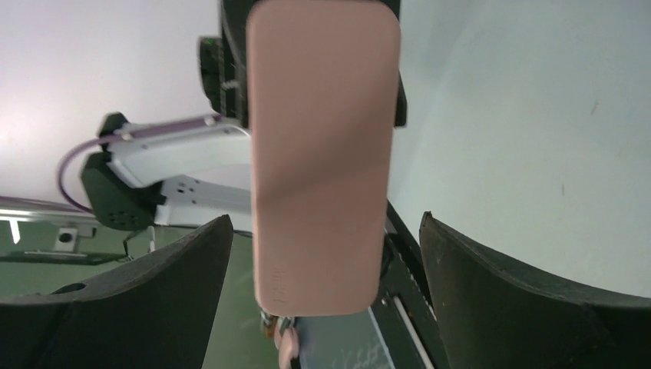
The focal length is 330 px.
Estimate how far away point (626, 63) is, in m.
0.248
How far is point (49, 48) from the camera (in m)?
0.599
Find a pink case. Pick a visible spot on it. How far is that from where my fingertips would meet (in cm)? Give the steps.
Where the fingertips would meet: at (324, 222), depth ~ 14.9 cm
Pink case: at (322, 42), depth ~ 14.1 cm
Ahead = object depth - fingertip depth = 14.1 - 14.9 = -0.8 cm
Right of the fingertips ~ -0.1 cm
Down from the fingertips ~ -7.7 cm
Distance = sqrt(ahead**2 + right**2 + down**2) = sqrt((-0.8)**2 + (-0.1)**2 + (-7.7)**2) = 7.7 cm
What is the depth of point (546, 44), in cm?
31.1
